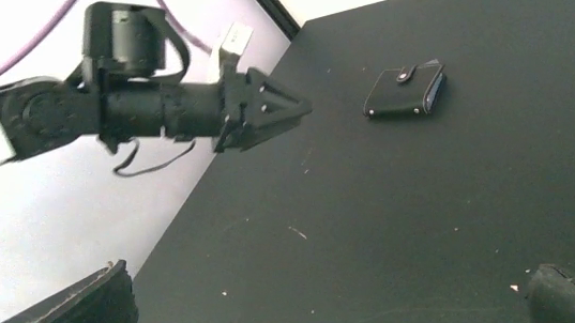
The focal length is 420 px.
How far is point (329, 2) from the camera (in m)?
0.905
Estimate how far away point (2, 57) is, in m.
0.638
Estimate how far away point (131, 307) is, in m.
0.093
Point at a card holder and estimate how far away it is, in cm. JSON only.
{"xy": [407, 90], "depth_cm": 55.8}
